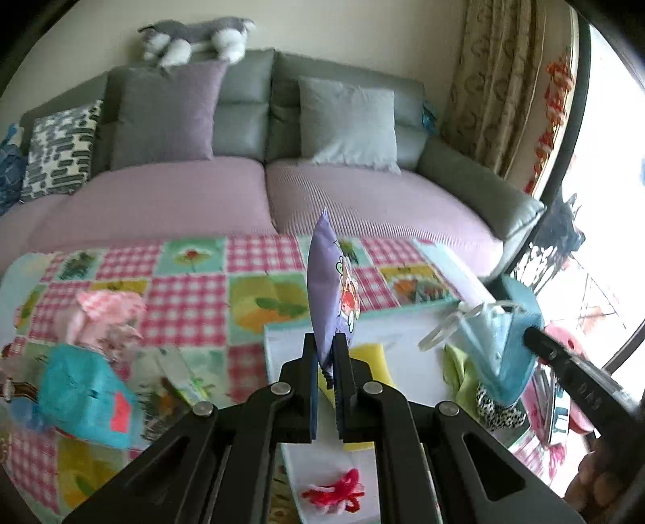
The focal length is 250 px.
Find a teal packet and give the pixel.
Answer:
(87, 397)

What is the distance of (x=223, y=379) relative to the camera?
24.3cm

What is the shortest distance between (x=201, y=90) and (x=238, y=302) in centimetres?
75.7

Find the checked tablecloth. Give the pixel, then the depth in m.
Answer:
(190,298), 0.312 m

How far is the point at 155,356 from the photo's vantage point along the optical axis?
179mm

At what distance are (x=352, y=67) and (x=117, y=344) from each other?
129.0 cm

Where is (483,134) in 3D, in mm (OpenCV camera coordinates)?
(879, -775, 960)

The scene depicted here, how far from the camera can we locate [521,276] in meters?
1.41

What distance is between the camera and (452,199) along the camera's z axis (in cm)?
82.2

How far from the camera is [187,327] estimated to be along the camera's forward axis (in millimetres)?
279

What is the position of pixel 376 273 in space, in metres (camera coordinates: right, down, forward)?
(0.096, -0.008, 0.421)

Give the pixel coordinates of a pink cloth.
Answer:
(107, 319)

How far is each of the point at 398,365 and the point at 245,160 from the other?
33.97 inches

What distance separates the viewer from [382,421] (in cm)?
6.1

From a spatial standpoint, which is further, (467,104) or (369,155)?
(467,104)

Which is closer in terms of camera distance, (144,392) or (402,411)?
(402,411)

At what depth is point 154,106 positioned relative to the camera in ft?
1.76

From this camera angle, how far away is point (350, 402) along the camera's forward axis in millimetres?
73

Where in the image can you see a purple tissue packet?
[329, 290]

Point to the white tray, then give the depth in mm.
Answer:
[403,335], 321 mm

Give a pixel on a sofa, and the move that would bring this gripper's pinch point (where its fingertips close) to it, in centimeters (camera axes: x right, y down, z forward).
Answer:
(258, 190), offset (-17.5, -28.0, 51.8)

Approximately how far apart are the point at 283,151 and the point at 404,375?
0.91 m
